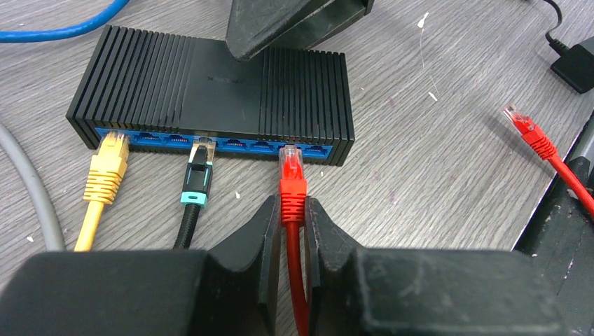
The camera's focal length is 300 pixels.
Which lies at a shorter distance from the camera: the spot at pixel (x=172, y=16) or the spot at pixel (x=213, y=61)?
The spot at pixel (x=213, y=61)
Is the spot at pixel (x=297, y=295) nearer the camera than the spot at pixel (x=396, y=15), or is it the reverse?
The spot at pixel (x=297, y=295)
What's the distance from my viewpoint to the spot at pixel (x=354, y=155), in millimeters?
Around 186 millimetres
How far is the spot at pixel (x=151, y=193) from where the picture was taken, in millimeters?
Around 155 millimetres
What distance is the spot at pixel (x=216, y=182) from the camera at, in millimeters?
Around 163 millimetres
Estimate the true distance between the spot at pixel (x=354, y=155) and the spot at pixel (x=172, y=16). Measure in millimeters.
Around 166 millimetres
